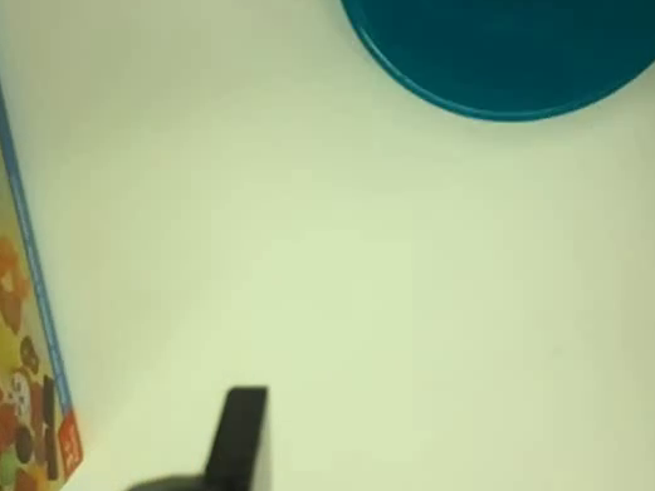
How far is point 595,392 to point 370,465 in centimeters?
8.4

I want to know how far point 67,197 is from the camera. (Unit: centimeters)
31.2

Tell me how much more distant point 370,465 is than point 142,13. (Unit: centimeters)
4.5

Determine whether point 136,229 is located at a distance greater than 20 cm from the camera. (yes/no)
Yes

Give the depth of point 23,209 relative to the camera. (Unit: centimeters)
31.2

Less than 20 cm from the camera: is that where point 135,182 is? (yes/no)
No

